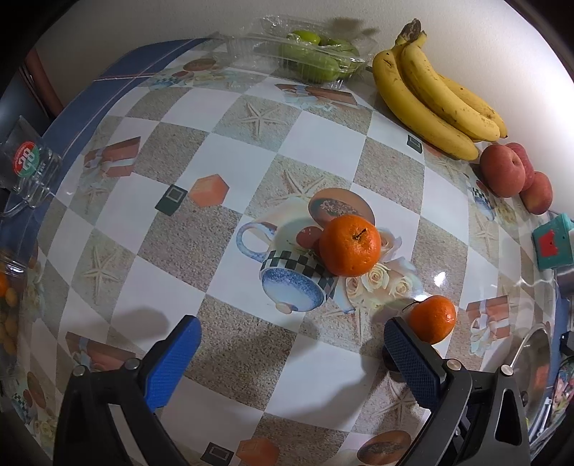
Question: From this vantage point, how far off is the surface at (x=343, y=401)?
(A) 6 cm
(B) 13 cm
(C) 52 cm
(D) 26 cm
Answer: B

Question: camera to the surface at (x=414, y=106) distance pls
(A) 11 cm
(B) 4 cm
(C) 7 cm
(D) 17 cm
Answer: D

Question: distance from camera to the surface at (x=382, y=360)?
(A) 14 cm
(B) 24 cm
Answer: A

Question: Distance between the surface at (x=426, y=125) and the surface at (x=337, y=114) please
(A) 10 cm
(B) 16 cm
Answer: A

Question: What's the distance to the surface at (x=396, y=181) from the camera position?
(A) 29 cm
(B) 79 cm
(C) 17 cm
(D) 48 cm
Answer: C

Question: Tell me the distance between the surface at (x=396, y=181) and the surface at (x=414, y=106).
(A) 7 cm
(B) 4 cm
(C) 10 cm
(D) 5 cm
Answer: C

